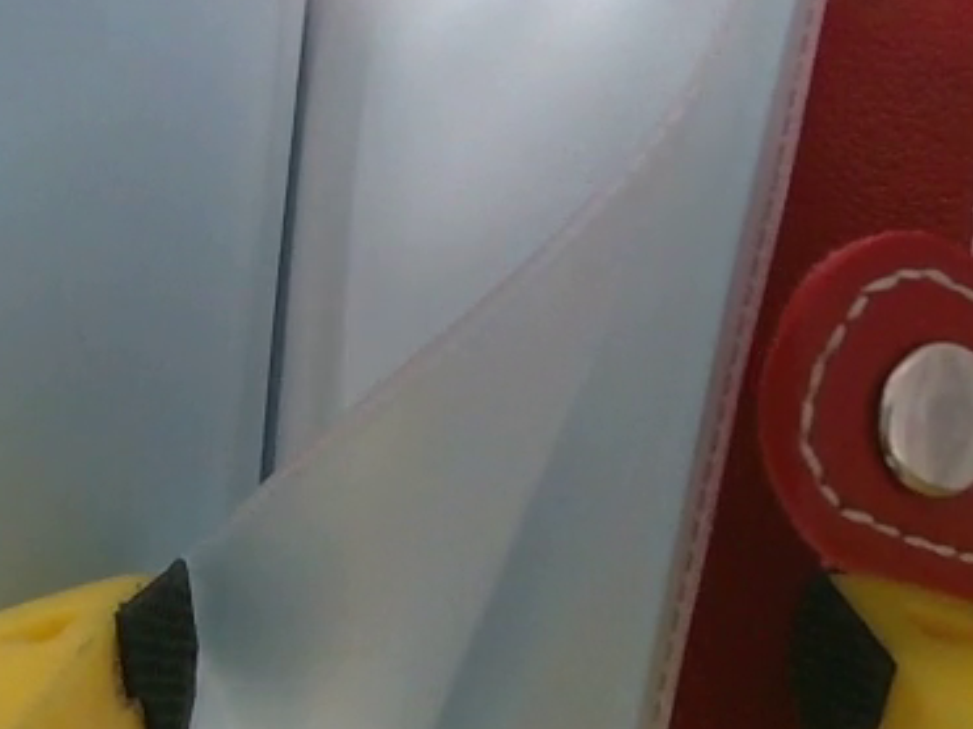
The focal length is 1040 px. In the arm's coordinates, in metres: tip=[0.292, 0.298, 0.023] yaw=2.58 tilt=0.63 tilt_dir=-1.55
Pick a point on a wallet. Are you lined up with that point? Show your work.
Wallet: pixel (452, 271)
Spot straight below the gripper: (492, 626)
Error right in the picture ≈ -0.008 m
Error up in the picture ≈ 0.033 m
Picture right, in the arm's axes = (cos(yaw), sin(yaw)) = (cos(2.58), sin(2.58)) = (-0.846, 0.533)
Picture up, in the arm's axes = (-sin(yaw), cos(yaw)) = (-0.533, -0.846)
Move = error right * picture right + error up * picture up = -0.008 * (-0.846, 0.533) + 0.033 * (-0.533, -0.846) = (-0.011, -0.032) m
Goal = tip + move = (0.292, 0.298) + (-0.011, -0.032) = (0.281, 0.266) m
Distance to move = sqrt((-0.011)^2 + (-0.032)^2) = 0.034 m
Lined up (within 0.02 m)? 0.034 >= 0.02, so no
